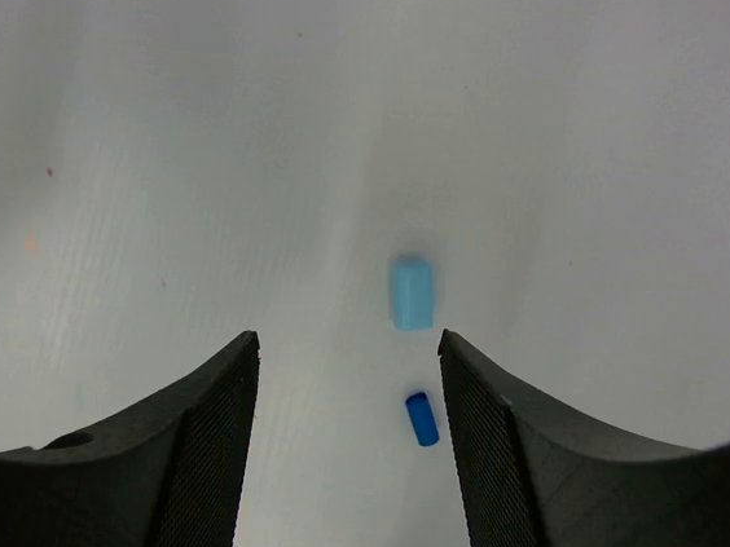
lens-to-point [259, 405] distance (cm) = 30.8
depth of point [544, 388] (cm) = 35.0
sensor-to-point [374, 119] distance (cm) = 29.1
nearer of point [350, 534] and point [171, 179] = point [171, 179]
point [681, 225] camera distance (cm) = 35.0
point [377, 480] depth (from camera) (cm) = 33.5
